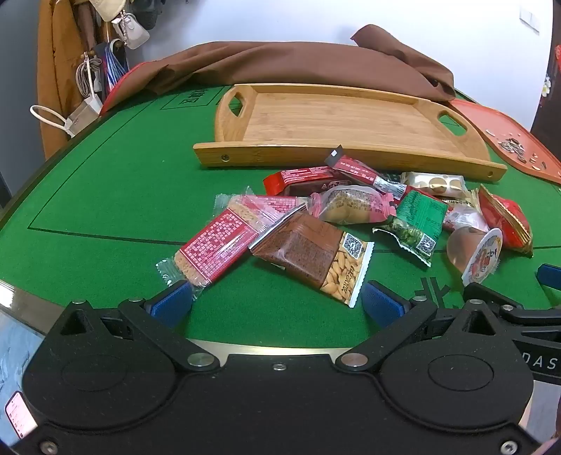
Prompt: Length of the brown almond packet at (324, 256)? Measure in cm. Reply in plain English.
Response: I'd put the brown almond packet at (324, 256) at 6.9 centimetres.

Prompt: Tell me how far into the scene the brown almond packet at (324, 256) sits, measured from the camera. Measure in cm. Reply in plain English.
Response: Close to 16.0 centimetres.

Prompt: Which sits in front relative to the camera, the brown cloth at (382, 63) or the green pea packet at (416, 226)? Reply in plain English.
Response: That would be the green pea packet.

